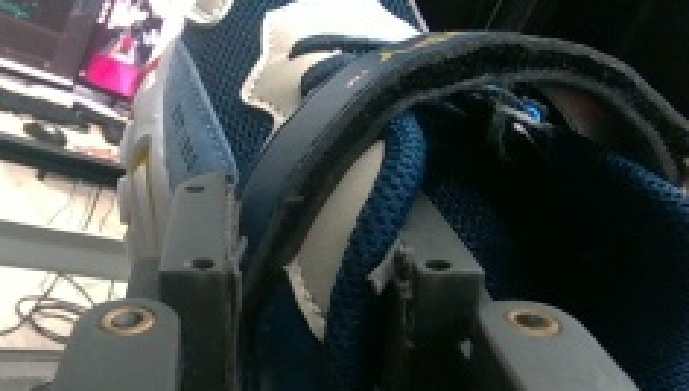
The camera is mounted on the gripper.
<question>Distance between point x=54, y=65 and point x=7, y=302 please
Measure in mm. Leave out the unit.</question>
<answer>875</answer>
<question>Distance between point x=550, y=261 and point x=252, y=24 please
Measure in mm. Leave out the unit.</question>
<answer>88</answer>
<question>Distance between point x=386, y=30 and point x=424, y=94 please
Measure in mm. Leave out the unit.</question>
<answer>76</answer>
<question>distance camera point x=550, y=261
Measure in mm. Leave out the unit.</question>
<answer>123</answer>
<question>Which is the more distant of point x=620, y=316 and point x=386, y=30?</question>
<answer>point x=386, y=30</answer>
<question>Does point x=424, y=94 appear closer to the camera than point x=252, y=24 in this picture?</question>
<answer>yes</answer>
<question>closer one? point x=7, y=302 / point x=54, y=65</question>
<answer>point x=54, y=65</answer>
